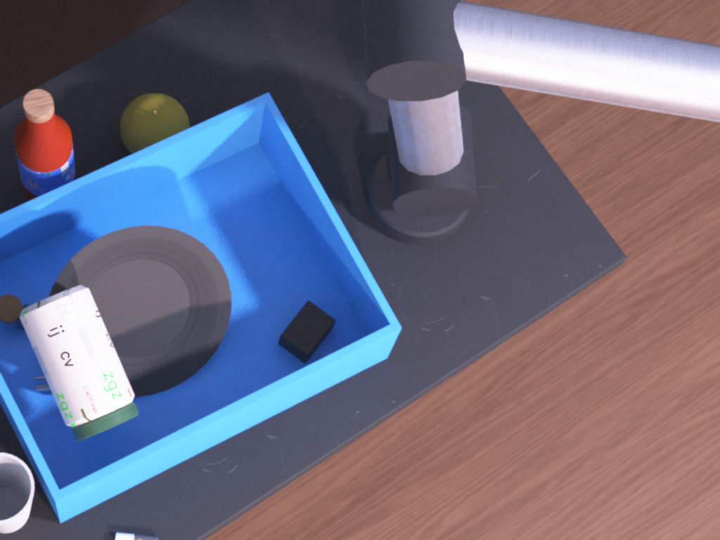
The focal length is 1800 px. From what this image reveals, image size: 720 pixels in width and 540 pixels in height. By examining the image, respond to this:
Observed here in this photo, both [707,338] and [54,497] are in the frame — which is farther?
[707,338]

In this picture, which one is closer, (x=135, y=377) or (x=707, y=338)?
(x=135, y=377)

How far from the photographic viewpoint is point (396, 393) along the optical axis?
1993 millimetres

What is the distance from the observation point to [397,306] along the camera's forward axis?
202.5cm

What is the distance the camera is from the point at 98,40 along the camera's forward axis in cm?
259.1

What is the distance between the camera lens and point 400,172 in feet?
6.326

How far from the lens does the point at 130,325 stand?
1.925m

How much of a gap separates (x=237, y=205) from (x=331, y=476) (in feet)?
3.017

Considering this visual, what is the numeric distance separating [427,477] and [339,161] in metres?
0.935

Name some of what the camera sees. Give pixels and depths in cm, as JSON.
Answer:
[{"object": "bottle", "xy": [43, 147], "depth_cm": 186.2}, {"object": "block", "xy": [306, 332], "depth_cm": 196.4}]

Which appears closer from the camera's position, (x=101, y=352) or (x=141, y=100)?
(x=101, y=352)

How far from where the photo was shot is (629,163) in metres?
3.090

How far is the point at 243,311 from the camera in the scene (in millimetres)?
1999

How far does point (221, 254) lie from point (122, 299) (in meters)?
0.152

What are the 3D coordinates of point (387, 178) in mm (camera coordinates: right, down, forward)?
(31, -104, 2034)

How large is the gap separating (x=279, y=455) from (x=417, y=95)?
486mm

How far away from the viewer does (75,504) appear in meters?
1.857

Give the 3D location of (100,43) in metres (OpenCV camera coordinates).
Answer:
(-0.376, -0.329, 2.604)
